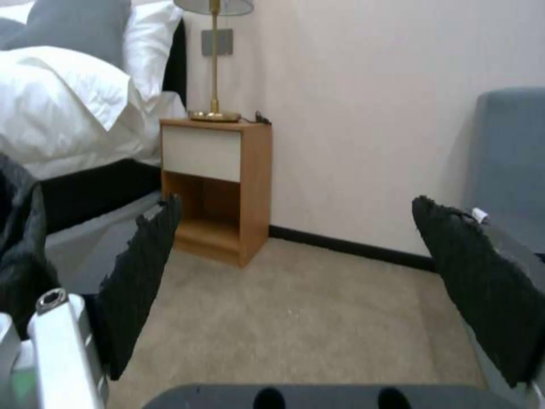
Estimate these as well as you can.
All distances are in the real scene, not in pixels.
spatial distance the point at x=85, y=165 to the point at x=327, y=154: 95.4 cm
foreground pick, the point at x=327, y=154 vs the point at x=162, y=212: the point at x=162, y=212
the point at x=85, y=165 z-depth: 90.2 cm
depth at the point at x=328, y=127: 126.7 cm
